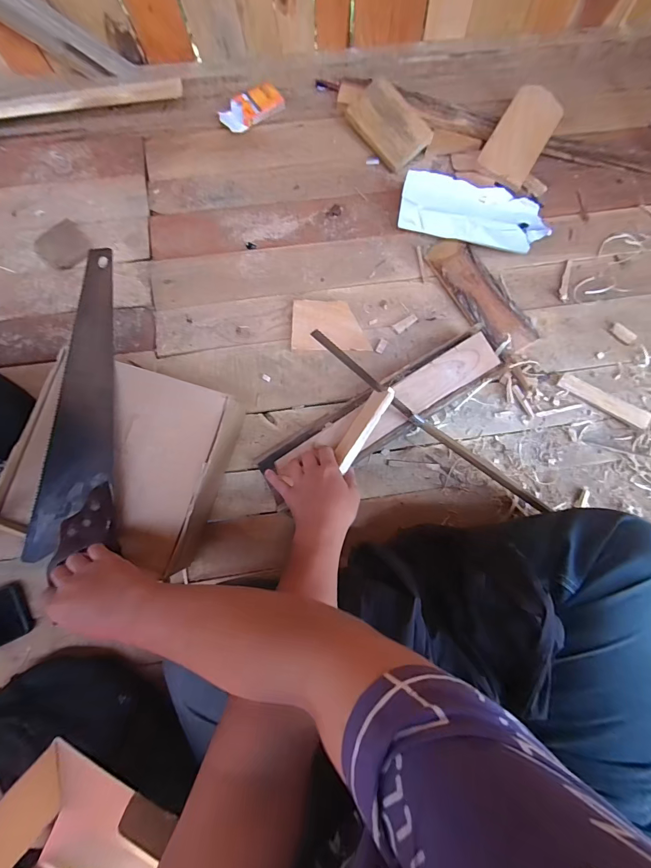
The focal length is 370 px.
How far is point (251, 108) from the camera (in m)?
0.707
